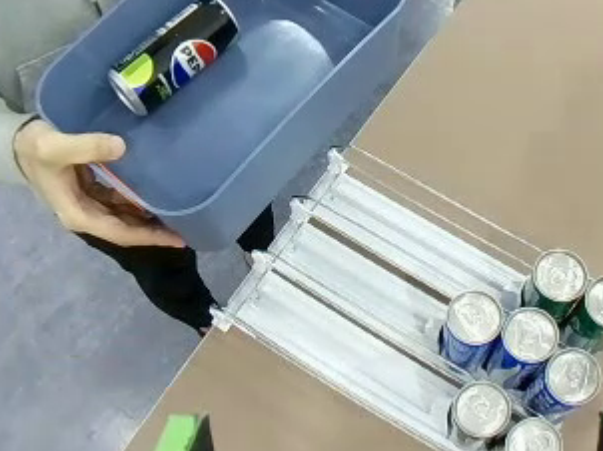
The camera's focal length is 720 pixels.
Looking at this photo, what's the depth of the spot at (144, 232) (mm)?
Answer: Somewhere near 561 millimeters.
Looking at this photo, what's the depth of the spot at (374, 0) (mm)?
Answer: Somewhere near 628 millimeters.
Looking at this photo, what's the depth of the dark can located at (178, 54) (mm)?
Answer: Somewhere near 610 millimeters.
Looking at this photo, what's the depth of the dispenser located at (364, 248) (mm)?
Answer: Somewhere near 808 millimeters.
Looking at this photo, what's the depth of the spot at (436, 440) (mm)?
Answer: Somewhere near 709 millimeters.
